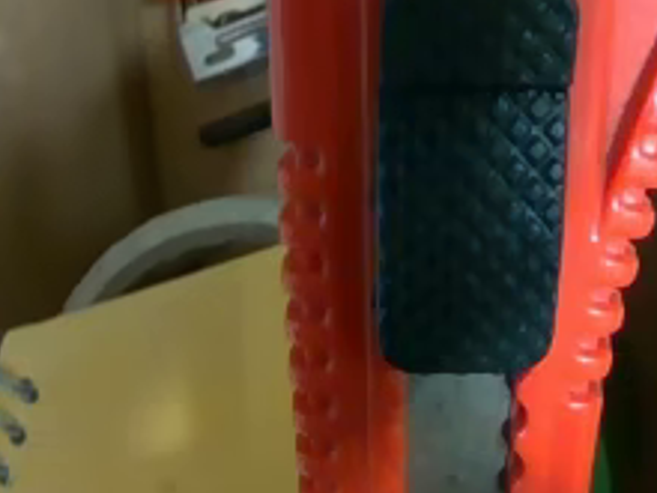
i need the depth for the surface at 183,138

The surface at 183,138 sits about 23.9 centimeters away.

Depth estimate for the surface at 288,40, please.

The camera is 7.0 centimeters from the surface at 288,40.

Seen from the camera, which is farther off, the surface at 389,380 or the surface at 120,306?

I think the surface at 120,306.

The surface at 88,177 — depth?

It's about 22.4 centimeters away.

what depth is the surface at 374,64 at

6.8 centimeters or so.

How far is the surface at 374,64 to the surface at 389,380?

I get 2.4 centimeters.

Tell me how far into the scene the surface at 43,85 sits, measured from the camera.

Depth: 21.1 centimeters.

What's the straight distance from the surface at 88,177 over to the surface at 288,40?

Best guess: 16.2 centimeters.

